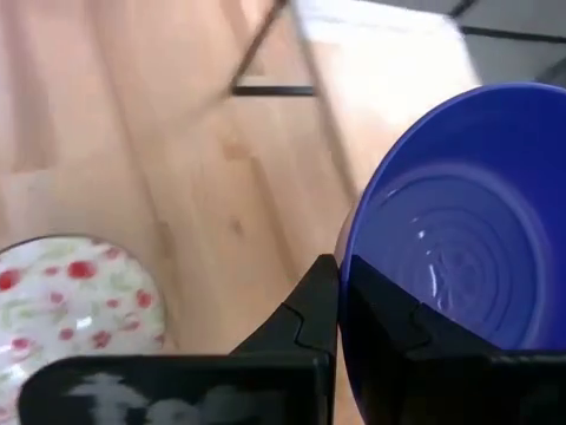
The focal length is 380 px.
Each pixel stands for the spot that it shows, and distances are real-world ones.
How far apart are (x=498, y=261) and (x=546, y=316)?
0.030 meters

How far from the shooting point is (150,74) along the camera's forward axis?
382 mm

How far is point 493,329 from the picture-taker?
0.141 metres

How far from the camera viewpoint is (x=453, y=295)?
5.51 inches

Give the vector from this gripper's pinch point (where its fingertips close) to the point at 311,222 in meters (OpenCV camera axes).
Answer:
(0.013, -0.008, 0.303)

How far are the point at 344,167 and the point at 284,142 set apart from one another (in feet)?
0.566

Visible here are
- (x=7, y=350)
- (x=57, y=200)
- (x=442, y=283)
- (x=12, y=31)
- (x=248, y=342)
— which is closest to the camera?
(x=248, y=342)

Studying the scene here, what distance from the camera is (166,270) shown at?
33.4cm

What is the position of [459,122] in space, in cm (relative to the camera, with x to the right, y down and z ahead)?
(5.9, -3.0, 12.4)

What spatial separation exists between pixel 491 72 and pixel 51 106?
246.5cm

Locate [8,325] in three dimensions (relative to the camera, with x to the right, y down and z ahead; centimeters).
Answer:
(-18.1, 7.5, 26.5)

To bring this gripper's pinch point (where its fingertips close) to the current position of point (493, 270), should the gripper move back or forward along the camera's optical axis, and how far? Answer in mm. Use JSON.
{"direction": "forward", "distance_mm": 35}

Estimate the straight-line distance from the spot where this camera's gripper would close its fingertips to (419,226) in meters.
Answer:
0.045

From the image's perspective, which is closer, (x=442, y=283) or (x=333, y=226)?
(x=442, y=283)

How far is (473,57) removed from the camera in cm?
215.4

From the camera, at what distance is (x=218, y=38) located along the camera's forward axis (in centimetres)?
43.2

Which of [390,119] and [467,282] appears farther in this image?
[390,119]

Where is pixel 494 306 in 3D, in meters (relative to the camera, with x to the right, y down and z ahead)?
(0.082, 0.036, 0.143)

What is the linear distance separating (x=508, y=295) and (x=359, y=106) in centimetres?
18.3

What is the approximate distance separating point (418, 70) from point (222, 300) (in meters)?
0.268

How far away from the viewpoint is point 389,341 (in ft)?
0.205

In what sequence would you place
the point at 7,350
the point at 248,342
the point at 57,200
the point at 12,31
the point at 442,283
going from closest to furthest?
the point at 248,342, the point at 442,283, the point at 7,350, the point at 57,200, the point at 12,31

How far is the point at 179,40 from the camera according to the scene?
0.409 metres

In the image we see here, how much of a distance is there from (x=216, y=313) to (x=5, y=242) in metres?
0.166

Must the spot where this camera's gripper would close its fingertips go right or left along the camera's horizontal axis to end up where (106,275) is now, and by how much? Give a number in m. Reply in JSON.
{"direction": "left", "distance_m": 0.146}

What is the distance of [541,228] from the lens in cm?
14.3

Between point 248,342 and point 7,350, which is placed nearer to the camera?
point 248,342
